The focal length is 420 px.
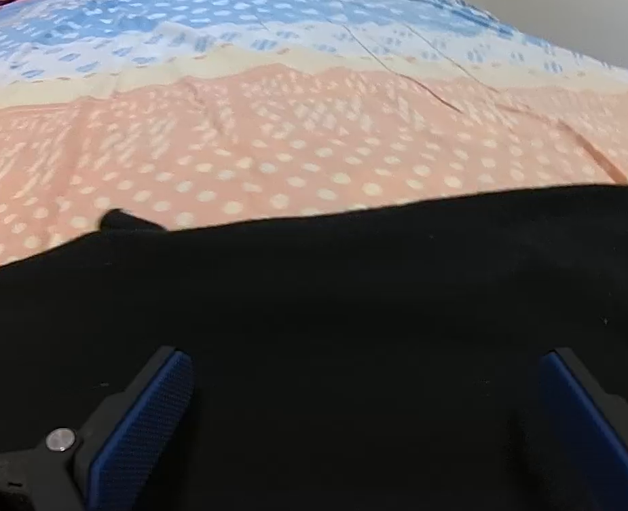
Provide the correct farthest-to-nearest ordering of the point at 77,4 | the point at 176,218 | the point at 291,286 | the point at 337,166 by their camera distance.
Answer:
the point at 77,4 → the point at 337,166 → the point at 176,218 → the point at 291,286

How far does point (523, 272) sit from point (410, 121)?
0.569 feet

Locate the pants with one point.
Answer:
[362,312]

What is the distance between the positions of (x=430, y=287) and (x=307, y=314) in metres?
0.053

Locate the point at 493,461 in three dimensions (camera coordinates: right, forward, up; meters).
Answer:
(0.058, 0.118, -0.070)

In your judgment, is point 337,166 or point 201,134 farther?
point 201,134

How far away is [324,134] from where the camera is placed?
0.282m

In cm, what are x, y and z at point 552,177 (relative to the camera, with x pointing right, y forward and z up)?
(16.4, 24.9, 5.3)

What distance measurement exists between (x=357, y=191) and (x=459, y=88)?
251 mm

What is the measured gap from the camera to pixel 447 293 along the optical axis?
6.60 inches

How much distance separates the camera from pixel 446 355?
0.486 ft

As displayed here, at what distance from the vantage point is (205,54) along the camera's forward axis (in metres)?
0.423

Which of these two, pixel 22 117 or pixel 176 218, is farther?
pixel 22 117

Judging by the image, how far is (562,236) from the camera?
0.190m

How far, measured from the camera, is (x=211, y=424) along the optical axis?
127mm

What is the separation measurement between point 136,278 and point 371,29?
1.803 ft

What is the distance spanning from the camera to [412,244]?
18.4 cm

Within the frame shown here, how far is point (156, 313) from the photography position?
15.6 centimetres
